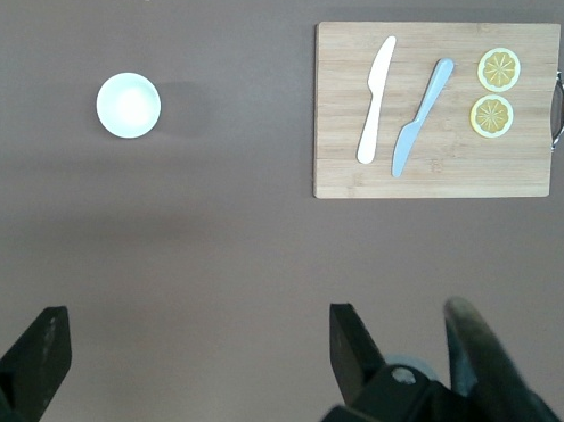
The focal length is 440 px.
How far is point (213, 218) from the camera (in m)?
0.614
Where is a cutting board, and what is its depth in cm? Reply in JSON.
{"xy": [455, 163], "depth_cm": 60.4}
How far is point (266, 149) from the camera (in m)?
0.607
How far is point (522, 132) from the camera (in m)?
0.602
